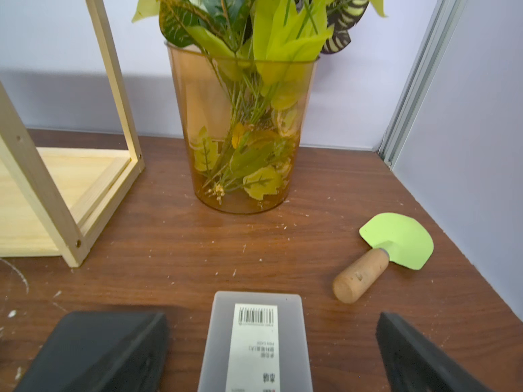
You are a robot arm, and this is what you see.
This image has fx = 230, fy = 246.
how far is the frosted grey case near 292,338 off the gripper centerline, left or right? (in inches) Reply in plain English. The arm's lateral step to align the jaws with the frosted grey case near 292,338 is 0.9 in right.
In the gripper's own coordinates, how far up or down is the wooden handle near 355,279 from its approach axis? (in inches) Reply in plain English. The up/down offset of the wooden handle near 355,279 from the tool axis, in the tool frame, is 2.4 in down.
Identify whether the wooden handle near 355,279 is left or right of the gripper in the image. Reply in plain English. The wooden handle near 355,279 is positioned to the gripper's right.
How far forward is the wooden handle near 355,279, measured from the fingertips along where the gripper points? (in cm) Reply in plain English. The axial distance from the jaws to the wooden handle near 355,279 is 8.6 cm.
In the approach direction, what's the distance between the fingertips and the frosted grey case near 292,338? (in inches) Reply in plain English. The fingertips would draw level with the frosted grey case near 292,338 after a forward move of 1.7 in.
